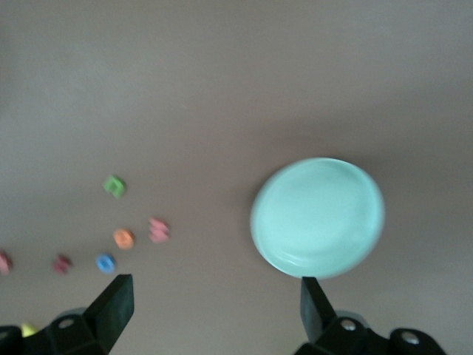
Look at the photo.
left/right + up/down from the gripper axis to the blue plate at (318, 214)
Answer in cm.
13.9 cm right and 2.9 cm down.
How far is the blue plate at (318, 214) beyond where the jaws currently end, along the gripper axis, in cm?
28.4 cm.
